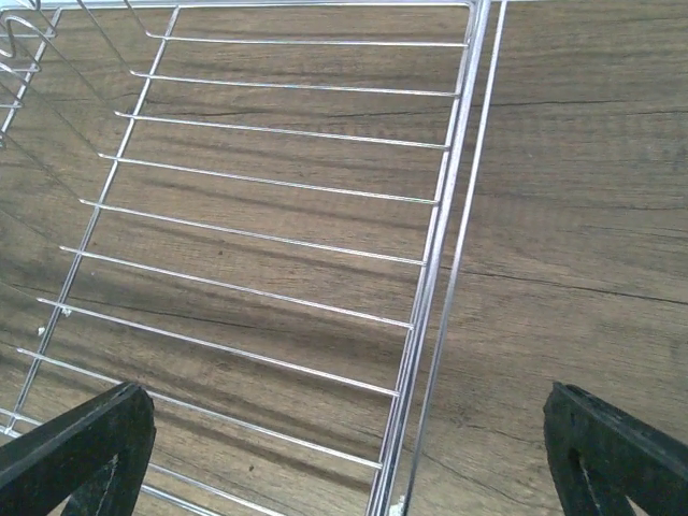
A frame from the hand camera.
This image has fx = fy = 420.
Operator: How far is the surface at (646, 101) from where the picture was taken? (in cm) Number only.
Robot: 21.3
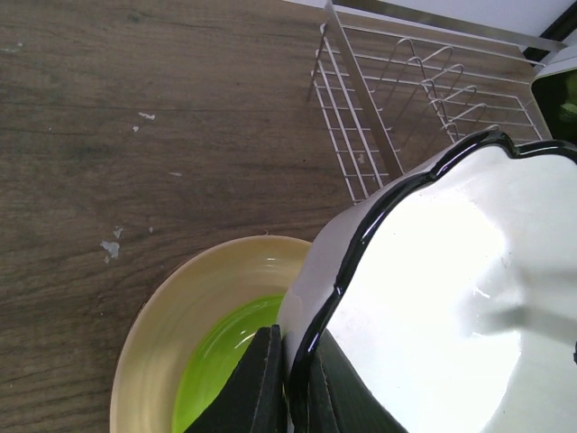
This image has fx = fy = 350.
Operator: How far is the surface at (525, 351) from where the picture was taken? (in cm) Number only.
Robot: 14.9
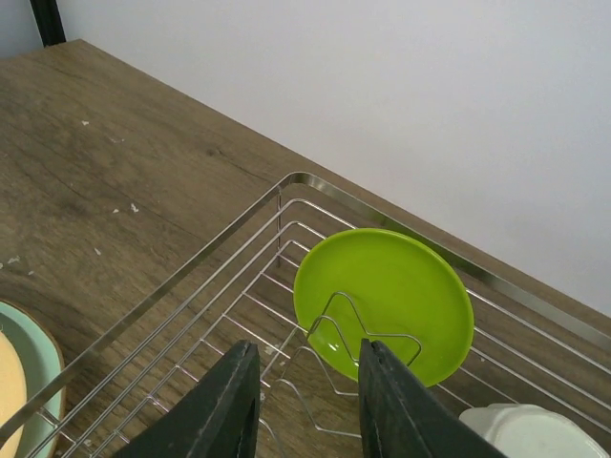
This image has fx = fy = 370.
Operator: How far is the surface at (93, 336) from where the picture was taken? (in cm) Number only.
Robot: 32.9
